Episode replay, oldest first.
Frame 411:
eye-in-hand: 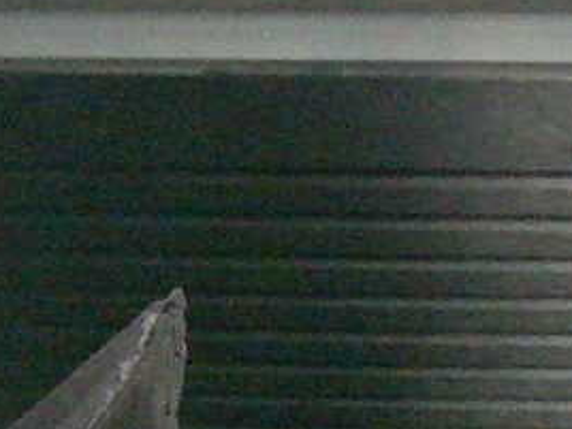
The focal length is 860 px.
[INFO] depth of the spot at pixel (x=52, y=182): 37.1 centimeters
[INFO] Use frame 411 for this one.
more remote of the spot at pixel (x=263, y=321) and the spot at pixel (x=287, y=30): the spot at pixel (x=263, y=321)
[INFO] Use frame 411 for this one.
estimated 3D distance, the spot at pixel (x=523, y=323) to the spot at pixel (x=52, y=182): 20.8 centimeters
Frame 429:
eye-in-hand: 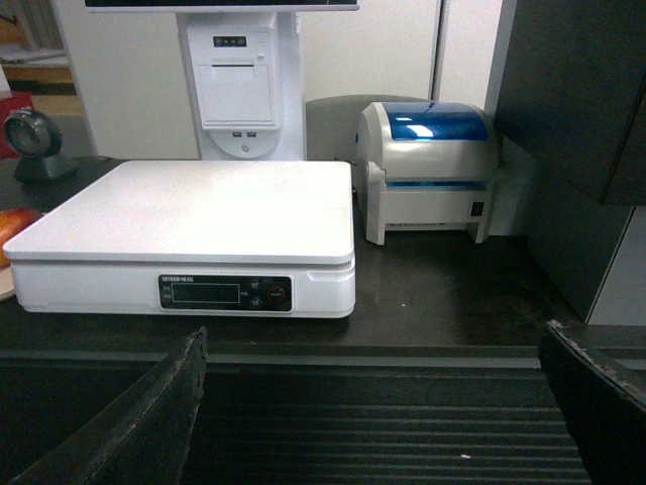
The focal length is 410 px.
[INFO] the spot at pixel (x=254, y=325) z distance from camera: 42.5 centimeters
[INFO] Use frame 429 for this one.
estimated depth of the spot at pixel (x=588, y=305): 42.3 centimeters
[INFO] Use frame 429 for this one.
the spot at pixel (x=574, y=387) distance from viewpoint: 8.5 centimeters
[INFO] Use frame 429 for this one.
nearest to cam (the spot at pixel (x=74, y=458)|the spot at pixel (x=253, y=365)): the spot at pixel (x=74, y=458)
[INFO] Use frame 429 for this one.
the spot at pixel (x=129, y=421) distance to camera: 7.1 centimeters
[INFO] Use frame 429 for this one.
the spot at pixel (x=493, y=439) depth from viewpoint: 46.1 centimeters
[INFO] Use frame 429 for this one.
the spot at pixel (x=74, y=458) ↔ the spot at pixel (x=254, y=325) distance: 36.6 centimeters
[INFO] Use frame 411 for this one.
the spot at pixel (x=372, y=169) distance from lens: 34.1 centimeters
